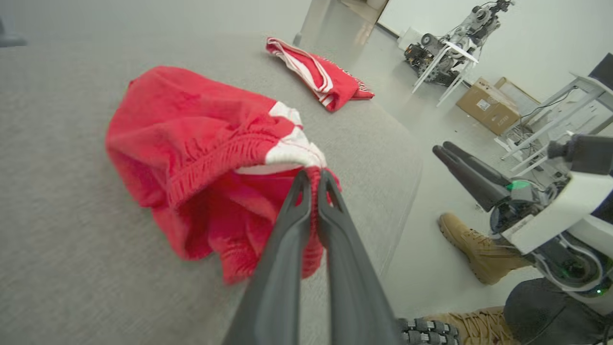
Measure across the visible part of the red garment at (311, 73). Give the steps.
Real span ≈ 20.0 cm
Edges: (266, 44), (351, 99)
Span in pixels = √((351 − 266)² + (99 − 44)²) = 101 px
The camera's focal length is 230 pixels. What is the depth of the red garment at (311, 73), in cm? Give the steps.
Distance from the camera = focal length × real span ÷ span in pixels = 230 × 20.0 ÷ 101 = 45.5 cm
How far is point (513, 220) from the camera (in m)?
0.212
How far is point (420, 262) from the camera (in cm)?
77.0
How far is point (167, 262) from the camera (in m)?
0.164
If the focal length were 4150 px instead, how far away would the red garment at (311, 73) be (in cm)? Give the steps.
Distance from the camera = focal length × real span ÷ span in pixels = 4150 × 20.0 ÷ 101 = 821.8 cm
